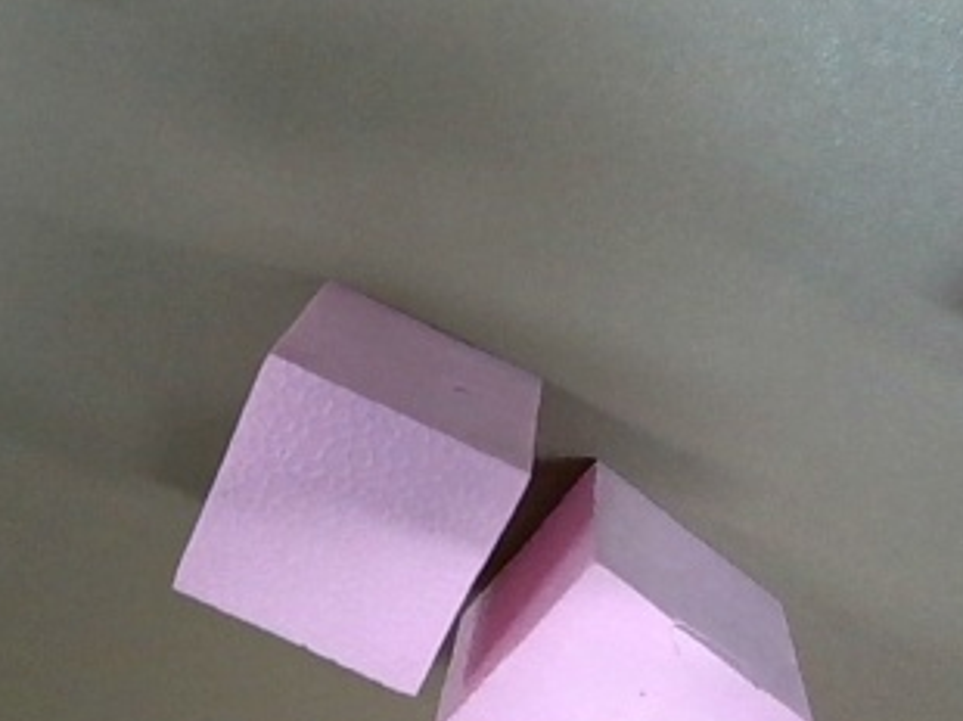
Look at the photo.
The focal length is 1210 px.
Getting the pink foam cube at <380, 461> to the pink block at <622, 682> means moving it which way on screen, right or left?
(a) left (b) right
(b) right
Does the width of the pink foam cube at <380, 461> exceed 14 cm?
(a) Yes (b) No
(b) No
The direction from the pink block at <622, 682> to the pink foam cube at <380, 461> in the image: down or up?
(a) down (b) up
(b) up
